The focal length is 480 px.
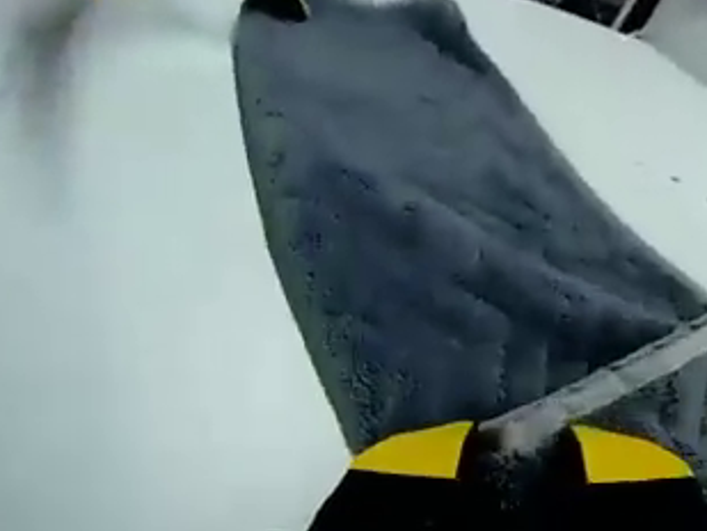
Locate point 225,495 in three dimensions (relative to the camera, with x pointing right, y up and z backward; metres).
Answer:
(-0.034, -0.054, -0.106)

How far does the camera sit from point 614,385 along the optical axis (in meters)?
0.112

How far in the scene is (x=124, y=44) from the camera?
0.784 ft

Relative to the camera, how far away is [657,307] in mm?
162

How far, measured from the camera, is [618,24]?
192.9cm

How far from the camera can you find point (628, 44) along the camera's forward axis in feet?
2.275

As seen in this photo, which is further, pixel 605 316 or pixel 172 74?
pixel 172 74

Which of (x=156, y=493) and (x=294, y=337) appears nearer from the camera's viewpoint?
(x=156, y=493)

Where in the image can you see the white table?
(28, 323)

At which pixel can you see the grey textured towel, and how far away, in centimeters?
(438, 232), 16.0 centimeters

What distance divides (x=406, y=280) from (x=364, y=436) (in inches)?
2.01

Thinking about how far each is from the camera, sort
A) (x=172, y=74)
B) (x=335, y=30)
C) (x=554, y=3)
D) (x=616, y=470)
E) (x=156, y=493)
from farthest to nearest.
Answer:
(x=554, y=3) → (x=335, y=30) → (x=172, y=74) → (x=156, y=493) → (x=616, y=470)

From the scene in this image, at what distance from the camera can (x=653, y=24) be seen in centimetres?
200.4

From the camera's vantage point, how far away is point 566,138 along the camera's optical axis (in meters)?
0.293

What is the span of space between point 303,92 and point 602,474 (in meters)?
0.200

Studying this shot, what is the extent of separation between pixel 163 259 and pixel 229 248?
0.077 feet

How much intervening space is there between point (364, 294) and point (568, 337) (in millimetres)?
66

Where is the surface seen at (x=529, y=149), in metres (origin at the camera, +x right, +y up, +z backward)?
(0.087, 0.058, -0.226)

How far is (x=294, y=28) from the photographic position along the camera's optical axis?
10.58 inches
